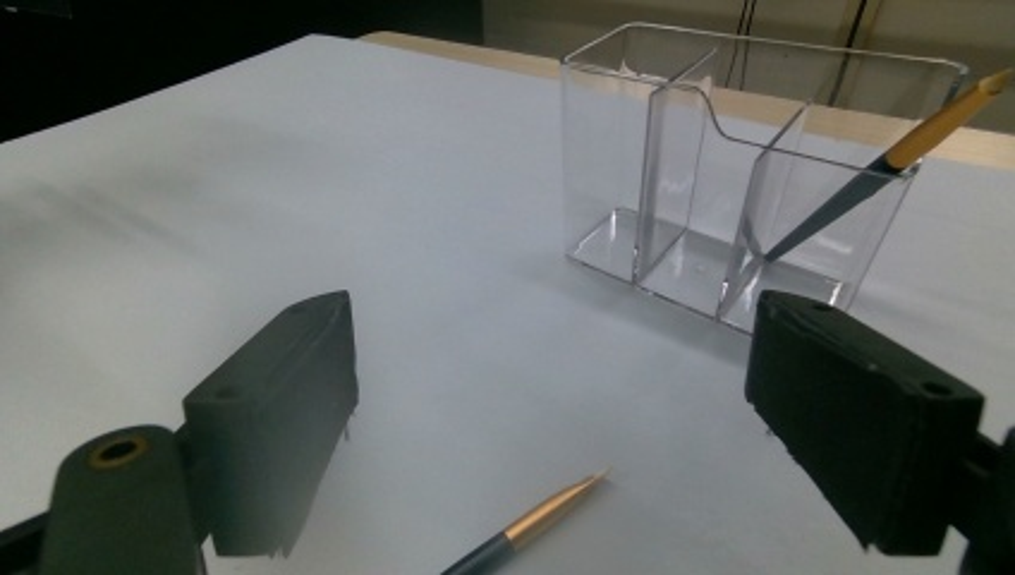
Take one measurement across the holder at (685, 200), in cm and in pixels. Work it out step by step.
Actual size ≈ 11.9 cm
Opposite edges: (732, 327), (767, 42)
Size in pixels = √((767 − 732)² + (327 − 42)²) = 287 px
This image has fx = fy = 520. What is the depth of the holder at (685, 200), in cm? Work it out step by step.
Depth = focal length × actual size / size in pixels = 520 × 11.9 / 287 = 21.6 cm
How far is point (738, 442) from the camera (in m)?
0.19
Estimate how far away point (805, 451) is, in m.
0.08
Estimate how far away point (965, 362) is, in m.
0.20
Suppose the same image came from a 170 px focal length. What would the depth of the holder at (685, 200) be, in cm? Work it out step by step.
Depth = focal length × actual size / size in pixels = 170 × 11.9 / 287 = 7.0 cm
